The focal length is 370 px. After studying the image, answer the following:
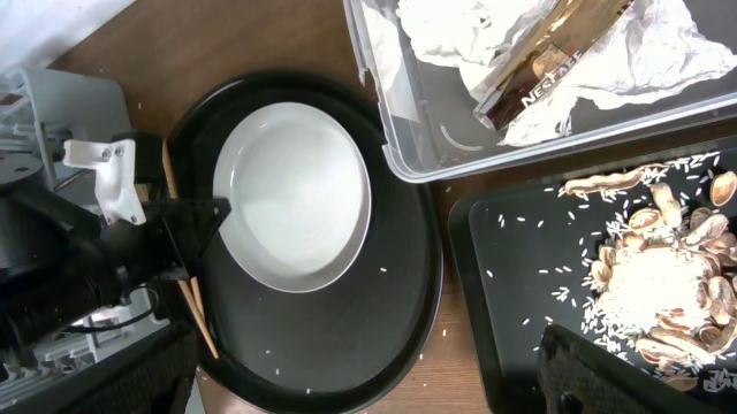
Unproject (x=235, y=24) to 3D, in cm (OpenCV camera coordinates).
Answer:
(-14.1, -19.8, 40.4)

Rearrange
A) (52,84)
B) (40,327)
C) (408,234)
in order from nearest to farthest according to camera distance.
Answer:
(40,327), (408,234), (52,84)

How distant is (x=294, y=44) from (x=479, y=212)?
9.69 inches

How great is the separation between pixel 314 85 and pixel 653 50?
26.7 cm

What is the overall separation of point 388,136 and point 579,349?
17.5 cm

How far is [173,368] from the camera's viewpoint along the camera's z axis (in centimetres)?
8.4

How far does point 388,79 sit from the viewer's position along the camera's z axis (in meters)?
0.254

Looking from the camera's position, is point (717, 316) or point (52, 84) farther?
point (52, 84)

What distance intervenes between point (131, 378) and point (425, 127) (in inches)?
11.01

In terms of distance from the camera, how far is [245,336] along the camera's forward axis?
0.432m

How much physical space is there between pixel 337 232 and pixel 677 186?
0.889 feet

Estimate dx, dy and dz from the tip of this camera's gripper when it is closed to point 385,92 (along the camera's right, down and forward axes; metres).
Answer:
(0.013, -0.108, 0.146)

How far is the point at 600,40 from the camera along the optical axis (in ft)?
0.827

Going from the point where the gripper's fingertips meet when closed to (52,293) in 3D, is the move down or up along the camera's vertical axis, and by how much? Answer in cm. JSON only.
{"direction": "down", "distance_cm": 2.2}

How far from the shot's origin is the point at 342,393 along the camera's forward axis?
0.385 metres

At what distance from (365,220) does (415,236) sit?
0.049 meters

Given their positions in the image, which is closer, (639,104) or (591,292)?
(639,104)

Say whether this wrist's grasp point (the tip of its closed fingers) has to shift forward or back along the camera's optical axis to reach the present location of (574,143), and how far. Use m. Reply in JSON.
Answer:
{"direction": "forward", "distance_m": 0.101}

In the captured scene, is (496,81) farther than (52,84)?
No

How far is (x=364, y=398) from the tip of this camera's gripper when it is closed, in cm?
30.9

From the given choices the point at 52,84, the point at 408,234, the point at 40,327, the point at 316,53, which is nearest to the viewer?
the point at 40,327

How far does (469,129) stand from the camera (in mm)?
306

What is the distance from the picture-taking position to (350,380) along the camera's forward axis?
0.379 metres

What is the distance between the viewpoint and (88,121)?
43.6cm

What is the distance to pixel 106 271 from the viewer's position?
0.890 feet

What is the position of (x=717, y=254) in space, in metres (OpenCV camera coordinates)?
(0.235, 0.032, 0.247)

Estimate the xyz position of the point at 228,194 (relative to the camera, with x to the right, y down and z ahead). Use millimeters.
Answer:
(-153, -13, 417)
